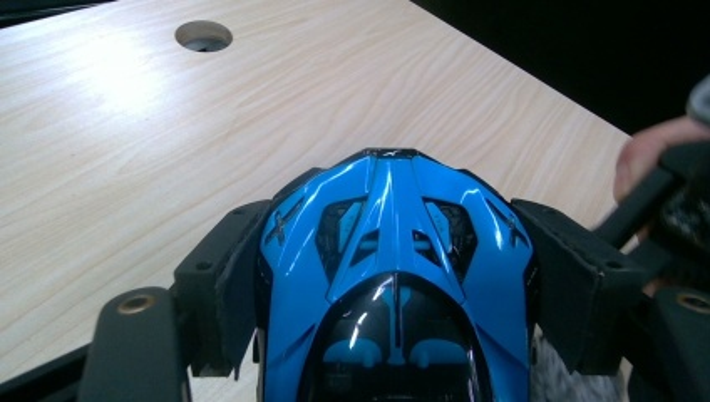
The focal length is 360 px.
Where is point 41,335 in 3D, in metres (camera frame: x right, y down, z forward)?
(-0.154, 0.067, 0.178)

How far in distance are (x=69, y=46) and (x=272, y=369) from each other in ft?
1.135

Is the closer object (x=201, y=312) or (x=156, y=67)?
(x=201, y=312)

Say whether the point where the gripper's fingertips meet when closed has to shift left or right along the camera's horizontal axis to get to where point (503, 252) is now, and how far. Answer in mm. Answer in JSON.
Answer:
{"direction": "right", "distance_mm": 20}

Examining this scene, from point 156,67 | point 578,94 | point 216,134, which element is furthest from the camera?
point 578,94

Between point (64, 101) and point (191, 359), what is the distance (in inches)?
11.18

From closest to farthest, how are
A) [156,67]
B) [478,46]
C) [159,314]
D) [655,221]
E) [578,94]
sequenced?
1. [159,314]
2. [655,221]
3. [156,67]
4. [478,46]
5. [578,94]

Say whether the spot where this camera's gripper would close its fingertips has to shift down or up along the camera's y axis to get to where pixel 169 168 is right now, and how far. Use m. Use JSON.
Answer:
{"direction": "up", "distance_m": 0.029}

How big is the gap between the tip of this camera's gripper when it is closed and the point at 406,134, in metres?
0.216

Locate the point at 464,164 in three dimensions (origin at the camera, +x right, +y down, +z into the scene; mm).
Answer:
(95, -30, 310)

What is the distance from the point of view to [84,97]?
0.265 metres

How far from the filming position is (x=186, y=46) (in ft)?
1.083

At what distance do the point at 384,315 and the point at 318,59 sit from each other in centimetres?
32.6

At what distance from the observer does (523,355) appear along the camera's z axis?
69mm

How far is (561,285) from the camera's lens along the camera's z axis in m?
0.073

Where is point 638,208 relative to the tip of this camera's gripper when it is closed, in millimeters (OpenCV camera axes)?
(87, -4, 11)

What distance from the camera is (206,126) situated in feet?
0.902

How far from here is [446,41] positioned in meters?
0.424

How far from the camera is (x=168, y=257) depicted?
0.698ft

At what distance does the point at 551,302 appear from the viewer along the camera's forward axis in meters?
0.076

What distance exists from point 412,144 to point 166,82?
20.8cm

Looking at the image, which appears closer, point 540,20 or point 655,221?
point 655,221

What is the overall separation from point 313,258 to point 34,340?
0.188m

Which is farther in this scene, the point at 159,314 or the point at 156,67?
the point at 156,67

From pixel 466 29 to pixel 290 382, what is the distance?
20.36 inches

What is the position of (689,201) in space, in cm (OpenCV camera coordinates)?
(11.0, 0.0, 11.7)

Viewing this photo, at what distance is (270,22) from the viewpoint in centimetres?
36.9
